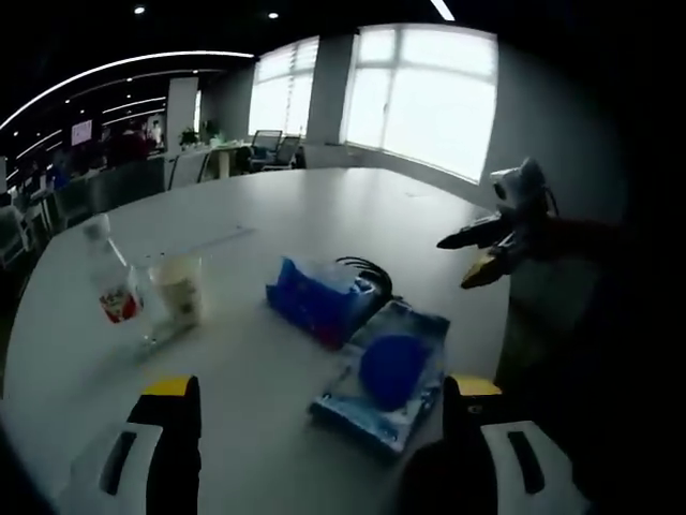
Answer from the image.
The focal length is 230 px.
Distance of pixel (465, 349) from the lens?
29.4 cm

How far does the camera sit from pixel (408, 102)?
188.1 cm

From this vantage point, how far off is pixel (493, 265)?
19.7 cm

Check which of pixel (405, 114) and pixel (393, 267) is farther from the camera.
Pixel (405, 114)

